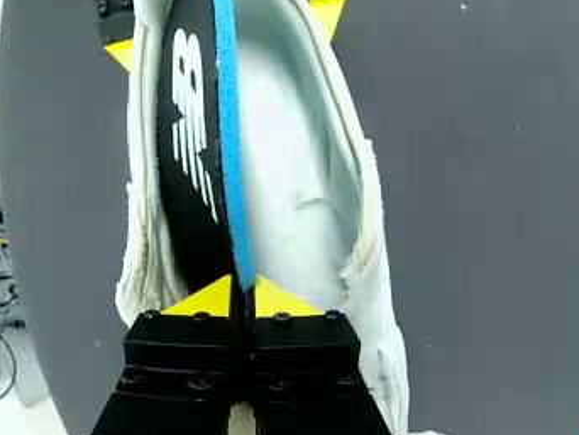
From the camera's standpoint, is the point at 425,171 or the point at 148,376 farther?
the point at 425,171

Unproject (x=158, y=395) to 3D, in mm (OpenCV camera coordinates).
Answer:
(-28, 42, 71)

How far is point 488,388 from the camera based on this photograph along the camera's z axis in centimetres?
19.3

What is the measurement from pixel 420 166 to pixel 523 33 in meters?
0.135

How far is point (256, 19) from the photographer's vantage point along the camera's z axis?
118 millimetres

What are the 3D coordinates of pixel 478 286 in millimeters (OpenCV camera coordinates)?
(113, 46, 193)

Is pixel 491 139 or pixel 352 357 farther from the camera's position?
pixel 491 139

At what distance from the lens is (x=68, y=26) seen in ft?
0.632

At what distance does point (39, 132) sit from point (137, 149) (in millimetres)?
138

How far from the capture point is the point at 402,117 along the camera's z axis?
19.2 centimetres

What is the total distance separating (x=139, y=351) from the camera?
0.260 ft

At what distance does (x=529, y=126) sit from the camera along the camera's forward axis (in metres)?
0.192

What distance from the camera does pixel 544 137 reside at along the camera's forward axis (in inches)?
7.55

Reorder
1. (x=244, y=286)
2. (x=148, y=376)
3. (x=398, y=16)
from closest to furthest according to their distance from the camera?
(x=148, y=376)
(x=244, y=286)
(x=398, y=16)

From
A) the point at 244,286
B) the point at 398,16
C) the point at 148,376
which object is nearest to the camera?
the point at 148,376

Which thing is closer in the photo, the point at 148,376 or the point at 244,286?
the point at 148,376

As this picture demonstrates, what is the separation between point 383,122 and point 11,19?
299mm

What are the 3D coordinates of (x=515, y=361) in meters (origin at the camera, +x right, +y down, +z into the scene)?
(0.153, 0.103, 0.193)

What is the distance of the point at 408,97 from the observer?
192 millimetres

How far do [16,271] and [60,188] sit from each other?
0.243 feet

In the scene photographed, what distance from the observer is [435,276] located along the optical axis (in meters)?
0.193
